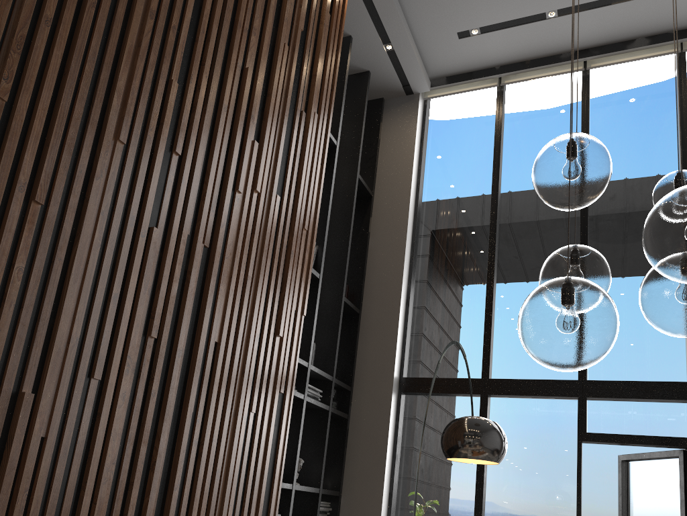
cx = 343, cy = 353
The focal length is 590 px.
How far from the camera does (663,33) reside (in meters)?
5.69

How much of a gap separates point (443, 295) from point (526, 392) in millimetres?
1351

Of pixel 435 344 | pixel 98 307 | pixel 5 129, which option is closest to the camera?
pixel 5 129

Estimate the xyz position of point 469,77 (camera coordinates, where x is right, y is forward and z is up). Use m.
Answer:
(1.39, 6.45, 3.03)

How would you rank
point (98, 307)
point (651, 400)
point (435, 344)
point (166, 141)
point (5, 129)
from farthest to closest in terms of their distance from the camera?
1. point (435, 344)
2. point (651, 400)
3. point (166, 141)
4. point (98, 307)
5. point (5, 129)

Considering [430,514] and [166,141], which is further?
[430,514]

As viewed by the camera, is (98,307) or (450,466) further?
(450,466)

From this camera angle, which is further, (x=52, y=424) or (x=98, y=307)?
(x=98, y=307)

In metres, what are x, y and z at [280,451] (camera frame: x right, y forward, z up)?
(-0.46, 4.29, -0.72)

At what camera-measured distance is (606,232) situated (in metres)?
5.60

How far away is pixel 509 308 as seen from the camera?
5773mm

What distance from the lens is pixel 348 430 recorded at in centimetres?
581

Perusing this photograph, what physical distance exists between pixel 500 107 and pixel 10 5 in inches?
202

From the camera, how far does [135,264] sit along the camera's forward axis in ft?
9.74

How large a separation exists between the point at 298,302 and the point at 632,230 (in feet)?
10.8

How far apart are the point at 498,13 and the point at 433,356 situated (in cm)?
338

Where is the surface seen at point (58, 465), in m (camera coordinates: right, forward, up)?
(-1.25, 2.56, -0.49)

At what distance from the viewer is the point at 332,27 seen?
5.08 m

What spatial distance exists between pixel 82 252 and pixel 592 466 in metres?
21.3

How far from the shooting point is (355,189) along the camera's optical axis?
19.6ft

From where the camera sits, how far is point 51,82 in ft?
8.28

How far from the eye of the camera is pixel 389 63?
6.19 m

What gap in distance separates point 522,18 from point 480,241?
7.07 feet
